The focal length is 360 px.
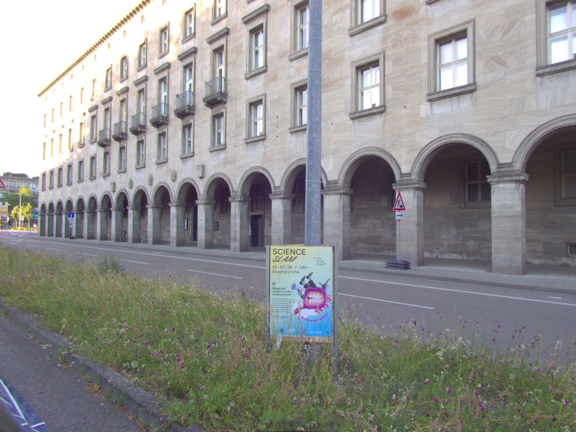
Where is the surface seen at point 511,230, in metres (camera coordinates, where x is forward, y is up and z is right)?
(12.08, -0.46, 7.58)

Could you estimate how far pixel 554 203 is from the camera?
46.1 ft

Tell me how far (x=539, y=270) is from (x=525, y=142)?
467 cm

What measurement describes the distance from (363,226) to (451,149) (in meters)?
5.92

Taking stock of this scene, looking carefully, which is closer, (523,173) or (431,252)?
(523,173)

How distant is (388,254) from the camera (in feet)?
61.5

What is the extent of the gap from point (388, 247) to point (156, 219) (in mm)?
19168

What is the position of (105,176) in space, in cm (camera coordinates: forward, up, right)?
(3568, 376, -1799)

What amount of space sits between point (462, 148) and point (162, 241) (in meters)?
27.8

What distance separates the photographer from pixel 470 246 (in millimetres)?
16105

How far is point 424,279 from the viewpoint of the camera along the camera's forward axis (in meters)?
12.2

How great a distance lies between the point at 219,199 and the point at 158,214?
207 inches

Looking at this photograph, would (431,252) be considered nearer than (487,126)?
No

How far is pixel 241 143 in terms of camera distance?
21792 mm

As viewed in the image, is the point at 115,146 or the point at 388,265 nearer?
the point at 388,265

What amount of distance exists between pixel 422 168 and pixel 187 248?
17.8 metres

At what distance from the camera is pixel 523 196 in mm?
11939

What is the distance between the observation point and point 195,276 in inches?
464

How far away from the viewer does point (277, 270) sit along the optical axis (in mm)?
14102

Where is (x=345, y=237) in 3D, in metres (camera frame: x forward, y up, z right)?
(16.83, -0.97, 2.69)

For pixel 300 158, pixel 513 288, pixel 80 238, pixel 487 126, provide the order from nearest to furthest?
pixel 513 288
pixel 487 126
pixel 300 158
pixel 80 238

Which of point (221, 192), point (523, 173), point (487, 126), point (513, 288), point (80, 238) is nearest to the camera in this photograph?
point (513, 288)

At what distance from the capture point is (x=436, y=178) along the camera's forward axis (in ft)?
56.5
